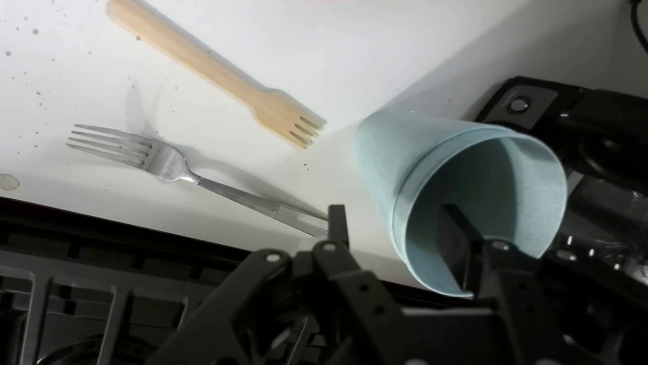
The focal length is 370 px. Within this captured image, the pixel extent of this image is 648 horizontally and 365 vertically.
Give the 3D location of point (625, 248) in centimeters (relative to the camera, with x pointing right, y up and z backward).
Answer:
(19.9, -4.2, -24.8)

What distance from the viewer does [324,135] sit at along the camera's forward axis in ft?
0.985

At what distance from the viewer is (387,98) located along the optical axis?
0.983ft

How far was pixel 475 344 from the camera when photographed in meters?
0.085

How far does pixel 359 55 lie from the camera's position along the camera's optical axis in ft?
0.922

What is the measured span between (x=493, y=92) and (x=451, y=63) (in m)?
0.050

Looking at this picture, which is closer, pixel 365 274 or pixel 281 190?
pixel 365 274

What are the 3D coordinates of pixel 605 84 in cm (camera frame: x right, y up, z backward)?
(25.8, 9.4, -34.5)

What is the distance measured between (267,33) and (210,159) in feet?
0.337

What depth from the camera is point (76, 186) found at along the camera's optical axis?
273 millimetres

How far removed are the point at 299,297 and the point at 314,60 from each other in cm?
20.3

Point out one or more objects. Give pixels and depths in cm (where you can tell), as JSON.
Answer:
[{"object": "metal fork", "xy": [167, 162], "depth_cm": 27.7}, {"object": "inner grey cup", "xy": [539, 198], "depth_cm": 19.5}, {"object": "wooden fork", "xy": [217, 76], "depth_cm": 26.5}, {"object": "outer grey cup", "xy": [394, 146]}]

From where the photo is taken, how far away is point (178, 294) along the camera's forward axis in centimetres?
28.8

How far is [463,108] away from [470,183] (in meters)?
0.108

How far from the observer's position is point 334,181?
1.044 ft

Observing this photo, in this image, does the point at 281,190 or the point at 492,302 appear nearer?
the point at 492,302

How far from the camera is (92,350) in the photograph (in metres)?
0.350

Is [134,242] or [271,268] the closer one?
[271,268]
